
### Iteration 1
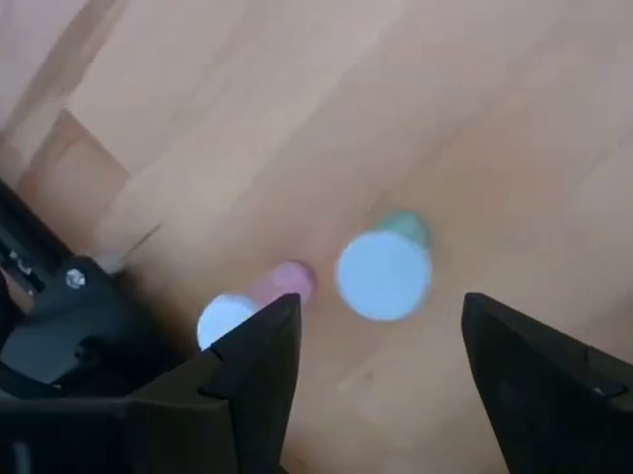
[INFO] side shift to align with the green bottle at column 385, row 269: Right by 3mm.

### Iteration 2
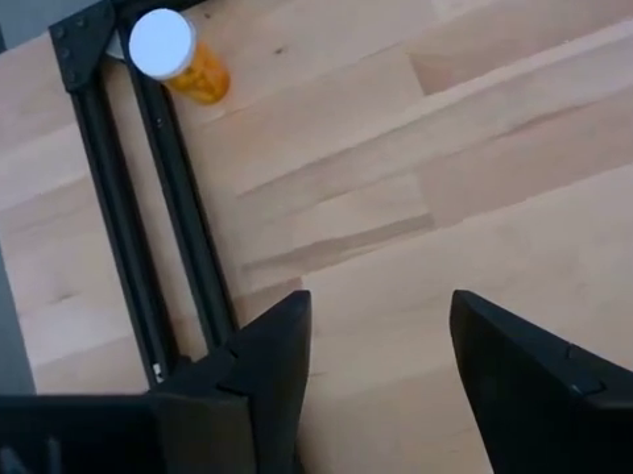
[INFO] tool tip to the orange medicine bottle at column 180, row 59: 251mm.
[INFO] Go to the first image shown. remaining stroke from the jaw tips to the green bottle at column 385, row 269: 19mm.
